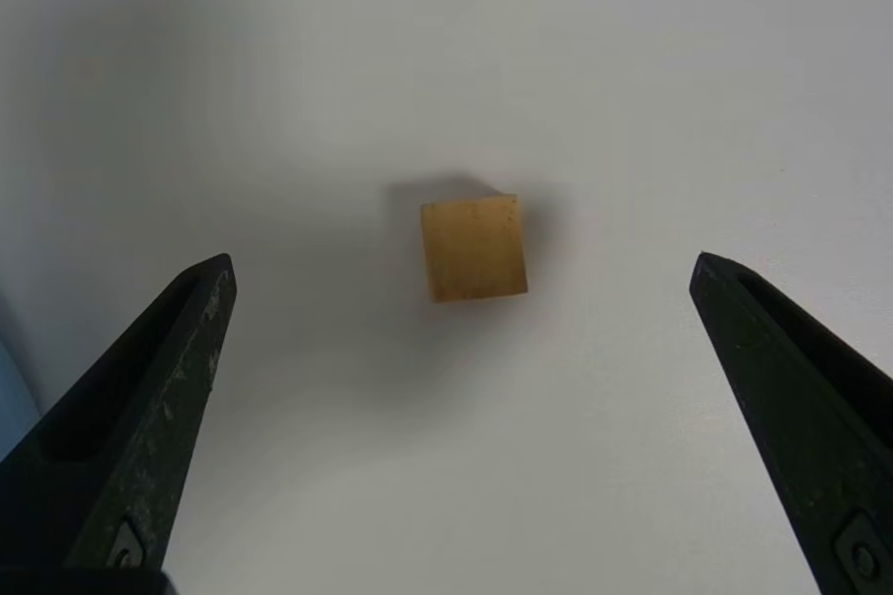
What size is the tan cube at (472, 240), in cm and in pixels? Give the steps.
Actual span ≈ 2.5 cm
Endpoints: (468, 200), (480, 298)
Span in the image = √((480 − 468)² + (298 − 200)²) = 99 px
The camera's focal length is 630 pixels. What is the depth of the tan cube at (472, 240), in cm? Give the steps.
Depth = focal length × actual span / span in the image = 630 × 2.5 / 99 = 15.9 cm
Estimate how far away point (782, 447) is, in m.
0.09
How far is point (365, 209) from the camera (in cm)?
19.0
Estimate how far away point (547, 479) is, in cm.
19.0
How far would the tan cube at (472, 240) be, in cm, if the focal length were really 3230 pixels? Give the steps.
Depth = focal length × actual span / span in the image = 3230 × 2.5 / 99 = 81.6 cm
